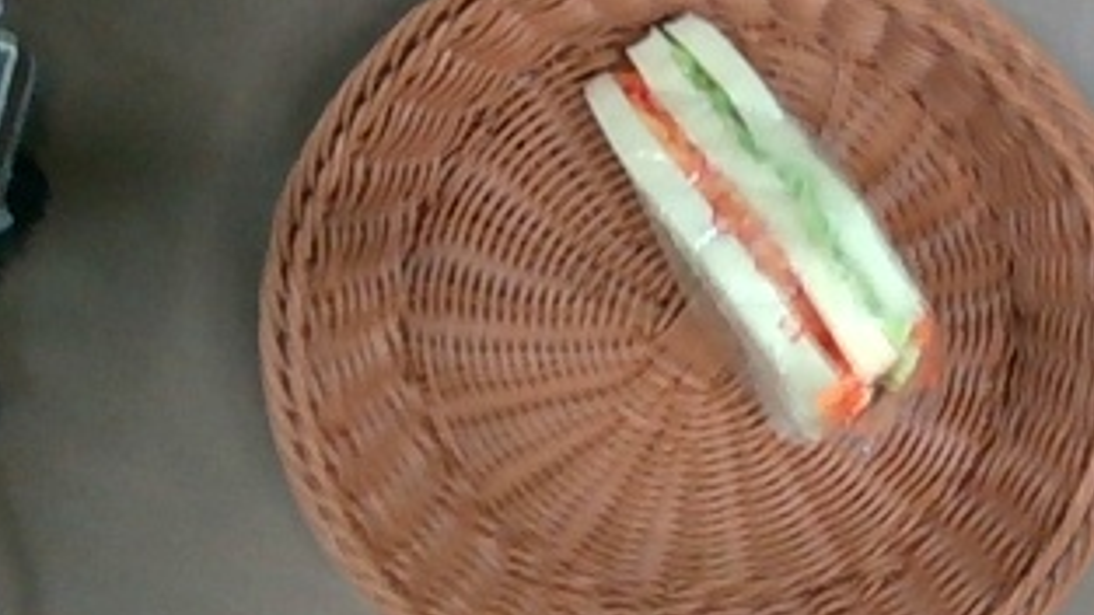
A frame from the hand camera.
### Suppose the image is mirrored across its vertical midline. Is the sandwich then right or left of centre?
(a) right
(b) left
b

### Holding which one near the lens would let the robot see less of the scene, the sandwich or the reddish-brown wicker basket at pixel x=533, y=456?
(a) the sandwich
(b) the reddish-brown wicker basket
b

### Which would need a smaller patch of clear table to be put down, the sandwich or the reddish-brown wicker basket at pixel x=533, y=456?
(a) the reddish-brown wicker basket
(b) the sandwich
b

